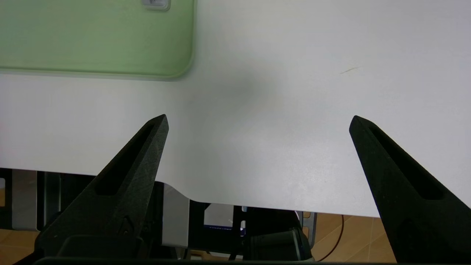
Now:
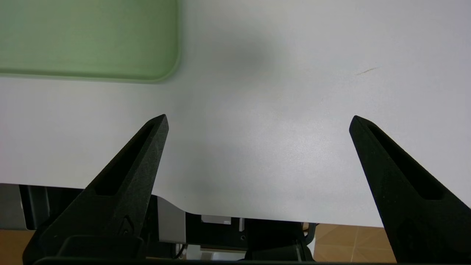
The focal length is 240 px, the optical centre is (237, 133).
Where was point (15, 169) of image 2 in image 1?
[42, 156]
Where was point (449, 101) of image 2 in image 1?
[424, 96]
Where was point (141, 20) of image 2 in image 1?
[163, 29]
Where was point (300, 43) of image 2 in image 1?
[292, 47]
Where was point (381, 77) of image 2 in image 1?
[363, 76]
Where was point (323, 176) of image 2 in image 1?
[317, 165]
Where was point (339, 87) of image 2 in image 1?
[327, 83]
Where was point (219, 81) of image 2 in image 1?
[224, 79]
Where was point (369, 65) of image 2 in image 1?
[352, 65]
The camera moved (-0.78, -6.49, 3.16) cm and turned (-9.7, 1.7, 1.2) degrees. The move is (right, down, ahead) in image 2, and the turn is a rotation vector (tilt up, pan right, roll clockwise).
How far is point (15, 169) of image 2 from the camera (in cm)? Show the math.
Match in image 1: (42, 156)
Lens distortion: small
Without the rotation = (42, 156) rotated by (9.7, -1.7, -1.2) degrees = (31, 120)
Disparity in y = 120 - 169 = -49 px
Pixels from centre = 120 - 133 = -13 px
Depth = (focal length * move down - pixels from centre * move ahead) / disparity = (240 * (-6.49) - (-13) * 3.16) / (-49) = (-1557.6 - (-41.08)) / (-49) = -1516.52 / (-49) = 30.9 cm
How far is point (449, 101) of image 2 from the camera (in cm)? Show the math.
Match in image 1: (424, 96)
Lens distortion: small
Without the rotation = (424, 96) rotated by (9.7, -1.7, -1.2) degrees = (419, 50)
Disparity in y = 50 - 101 = -51 px
Pixels from centre = 50 - 133 = -83 px
Depth = (focal length * move down - pixels from centre * move ahead) / disparity = (240 * (-6.49) - (-83) * 3.16) / (-51) = (-1557.6 - (-262.28)) / (-51) = -1295.32 / (-51) = 25.4 cm
